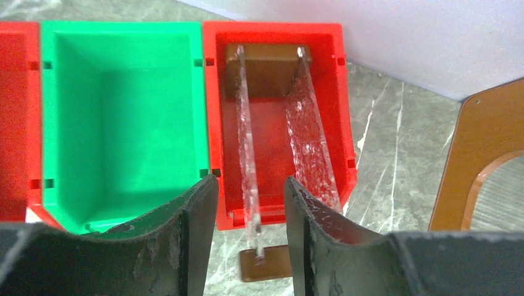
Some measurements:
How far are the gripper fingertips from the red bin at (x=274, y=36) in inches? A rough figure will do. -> 5
